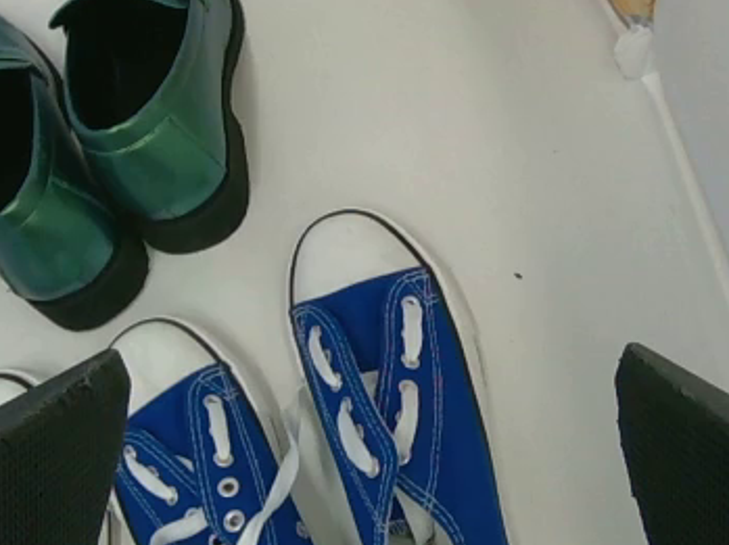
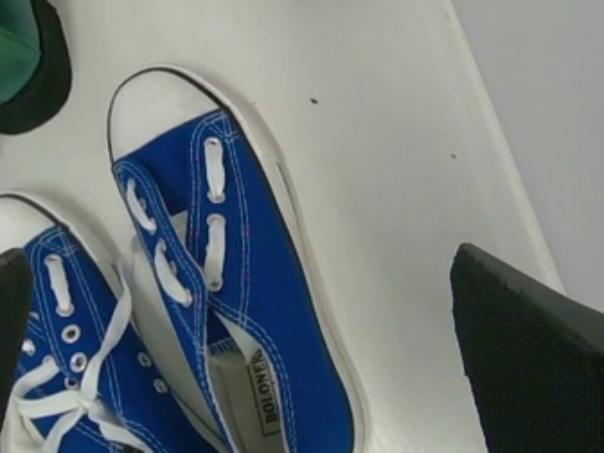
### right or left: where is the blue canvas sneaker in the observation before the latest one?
left

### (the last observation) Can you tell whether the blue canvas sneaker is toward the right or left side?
left

